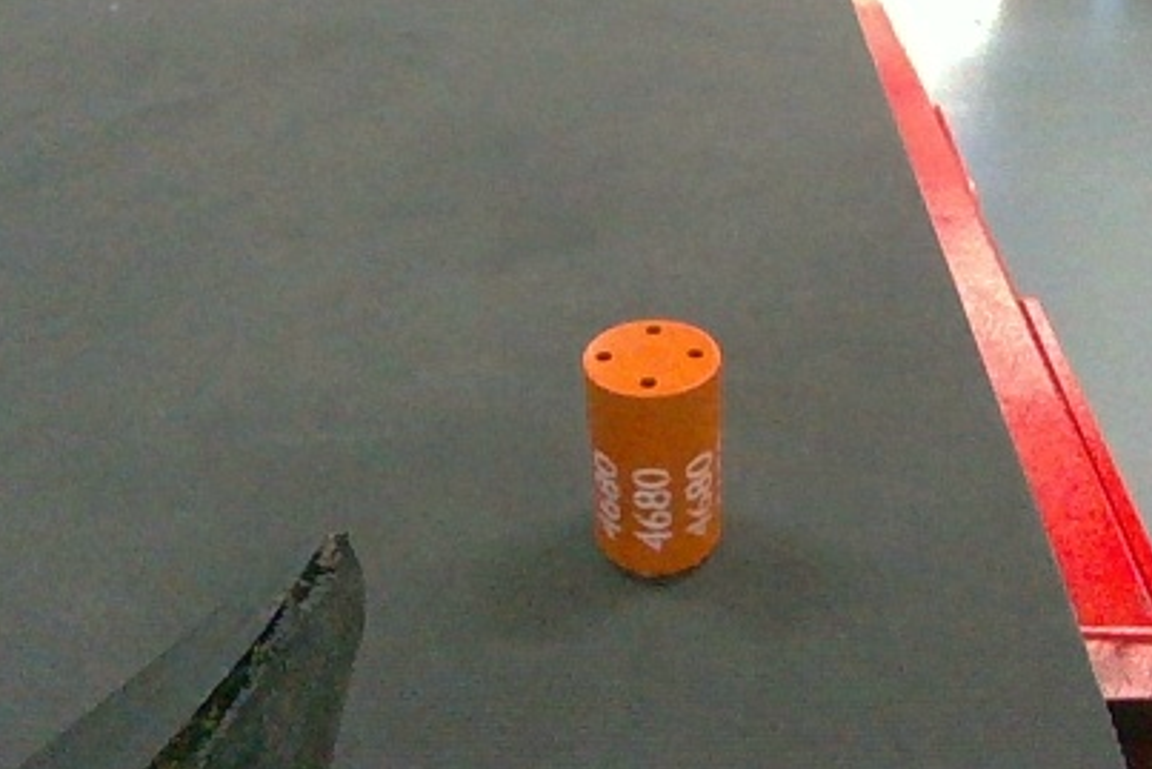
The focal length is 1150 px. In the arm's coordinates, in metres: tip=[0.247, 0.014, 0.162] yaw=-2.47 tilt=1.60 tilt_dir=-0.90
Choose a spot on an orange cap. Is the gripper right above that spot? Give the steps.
Orange cap: pixel (653, 453)
Spot straight below the gripper: below the image
Error right in the image: about -0.034 m
Error up in the image: about 0.219 m
Image right, in the arm's axes = (cos(yaw), sin(yaw)) = (cos(-2.47), sin(-2.47)) = (-0.783, -0.622)
Image up, in the arm's axes = (-sin(yaw), cos(yaw)) = (0.622, -0.783)
Move = error right * image right + error up * image up = -0.034 * (-0.783, -0.622) + 0.219 * (0.622, -0.783) = (0.163, -0.150) m
Target = tip + move = (0.247, 0.014) + (0.163, -0.150) = (0.410, -0.136) m
Length of the move = sqrt(0.163^2 + (-0.150)^2) = 0.222 m
Lined up (within 0.02 m)? 0.222 >= 0.02, so no
